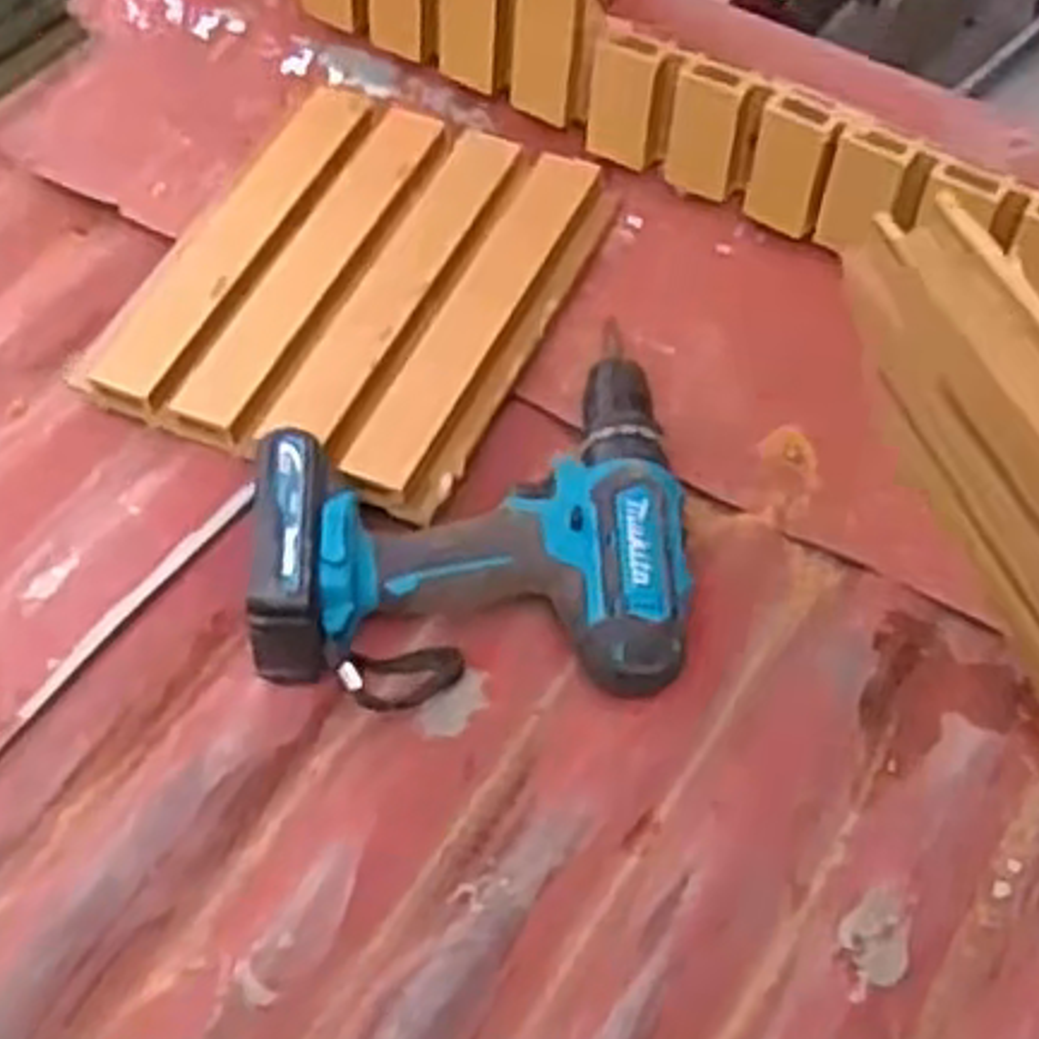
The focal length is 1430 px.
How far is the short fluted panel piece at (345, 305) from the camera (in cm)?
79.6
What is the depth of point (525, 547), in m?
0.683
